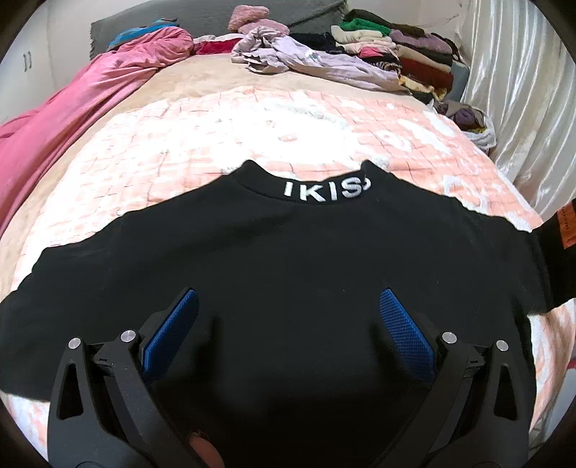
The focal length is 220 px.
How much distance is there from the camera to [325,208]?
187mm

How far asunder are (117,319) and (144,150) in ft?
0.816

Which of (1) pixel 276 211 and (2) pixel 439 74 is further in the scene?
(2) pixel 439 74

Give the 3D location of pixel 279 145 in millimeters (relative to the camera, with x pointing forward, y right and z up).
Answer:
(270, -11, 107)

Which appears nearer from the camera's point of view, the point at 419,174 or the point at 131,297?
the point at 131,297

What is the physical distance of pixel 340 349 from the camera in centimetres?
11.3

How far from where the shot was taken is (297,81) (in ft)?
1.728

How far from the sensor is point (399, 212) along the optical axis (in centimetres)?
19.3

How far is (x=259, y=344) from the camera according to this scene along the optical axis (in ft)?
0.375

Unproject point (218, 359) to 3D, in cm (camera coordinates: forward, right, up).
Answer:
(10.6, -3.9, -7.4)

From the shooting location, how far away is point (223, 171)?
0.227 meters

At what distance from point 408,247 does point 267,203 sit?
0.126 m

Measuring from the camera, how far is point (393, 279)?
0.495ft

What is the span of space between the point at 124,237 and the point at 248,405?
15.3 cm

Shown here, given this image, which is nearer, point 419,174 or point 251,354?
point 251,354

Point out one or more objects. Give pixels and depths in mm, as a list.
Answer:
- black sweater [288,274]: 147 mm

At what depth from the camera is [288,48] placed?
2.012 ft

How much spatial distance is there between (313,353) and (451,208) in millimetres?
226
